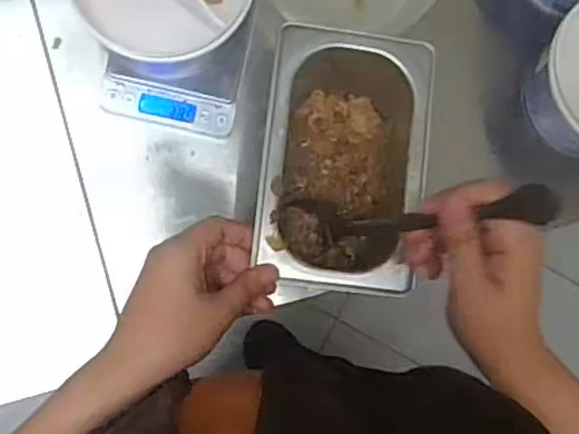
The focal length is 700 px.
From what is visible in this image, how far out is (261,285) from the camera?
44.7 centimetres

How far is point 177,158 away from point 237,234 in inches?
5.15

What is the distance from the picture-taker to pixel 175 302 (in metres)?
0.41

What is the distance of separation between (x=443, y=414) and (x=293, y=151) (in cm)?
26.4

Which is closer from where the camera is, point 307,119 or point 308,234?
point 308,234

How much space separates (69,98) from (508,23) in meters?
0.39

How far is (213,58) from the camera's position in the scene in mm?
552

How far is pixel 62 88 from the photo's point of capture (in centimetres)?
55.9

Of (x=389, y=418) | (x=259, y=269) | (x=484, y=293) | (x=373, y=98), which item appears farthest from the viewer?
(x=373, y=98)

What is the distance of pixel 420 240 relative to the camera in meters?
0.42

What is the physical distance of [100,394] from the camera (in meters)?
0.38

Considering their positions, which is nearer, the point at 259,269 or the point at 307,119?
the point at 259,269

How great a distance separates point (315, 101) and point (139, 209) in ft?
0.53

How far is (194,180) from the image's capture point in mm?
559

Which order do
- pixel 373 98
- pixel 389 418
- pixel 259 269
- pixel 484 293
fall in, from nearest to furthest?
pixel 389 418 < pixel 484 293 < pixel 259 269 < pixel 373 98

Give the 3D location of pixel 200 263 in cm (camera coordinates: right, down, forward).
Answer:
(-5.3, 2.9, 42.4)

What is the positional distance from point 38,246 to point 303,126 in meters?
0.23

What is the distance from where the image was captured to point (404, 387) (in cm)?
35.1

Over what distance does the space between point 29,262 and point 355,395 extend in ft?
1.02

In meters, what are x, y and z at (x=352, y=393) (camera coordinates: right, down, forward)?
(0.033, 0.091, 0.355)

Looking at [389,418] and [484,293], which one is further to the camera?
[484,293]

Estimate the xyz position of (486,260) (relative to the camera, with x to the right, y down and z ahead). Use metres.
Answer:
(0.110, 0.025, 0.386)

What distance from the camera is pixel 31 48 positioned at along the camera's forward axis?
1.847 ft
